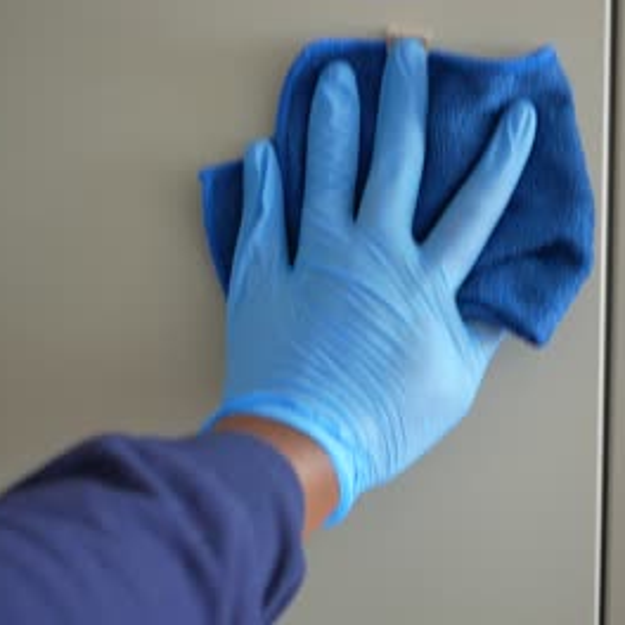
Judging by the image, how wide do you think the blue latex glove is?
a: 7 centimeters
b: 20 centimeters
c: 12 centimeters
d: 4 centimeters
c: 12 centimeters
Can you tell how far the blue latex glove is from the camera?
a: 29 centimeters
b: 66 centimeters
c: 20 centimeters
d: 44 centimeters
b: 66 centimeters
